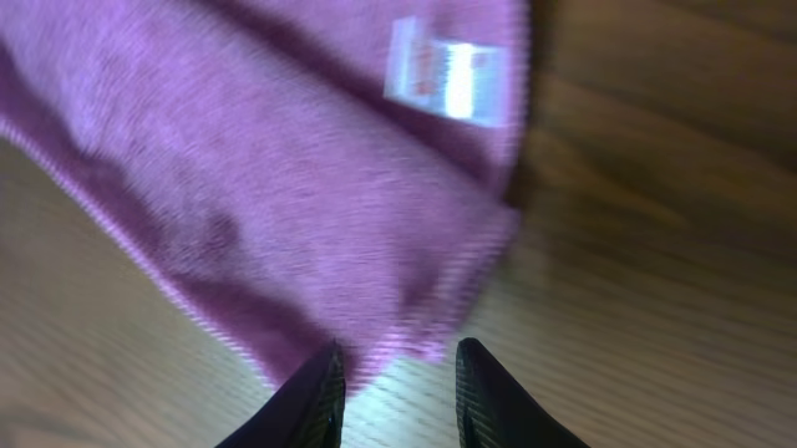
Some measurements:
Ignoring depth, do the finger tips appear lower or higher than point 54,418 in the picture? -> higher
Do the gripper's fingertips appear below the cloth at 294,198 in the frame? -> yes
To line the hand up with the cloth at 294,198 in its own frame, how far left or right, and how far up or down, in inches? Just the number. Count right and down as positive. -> [-1.2, -1.1]
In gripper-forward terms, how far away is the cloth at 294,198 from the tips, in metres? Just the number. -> 0.040
